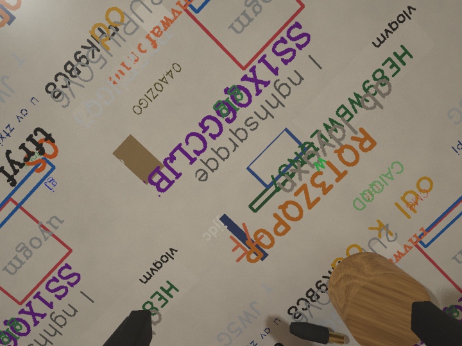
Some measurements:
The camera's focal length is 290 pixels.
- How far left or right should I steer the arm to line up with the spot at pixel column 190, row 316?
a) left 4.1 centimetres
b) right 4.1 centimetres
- a)
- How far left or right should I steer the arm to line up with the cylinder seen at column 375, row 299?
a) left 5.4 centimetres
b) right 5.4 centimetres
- b)
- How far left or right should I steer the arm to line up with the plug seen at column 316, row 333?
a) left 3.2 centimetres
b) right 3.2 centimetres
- b)
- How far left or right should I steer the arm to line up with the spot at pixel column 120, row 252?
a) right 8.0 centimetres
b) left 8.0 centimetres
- b)
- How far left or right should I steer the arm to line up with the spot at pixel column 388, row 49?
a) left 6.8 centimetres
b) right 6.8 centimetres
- b)
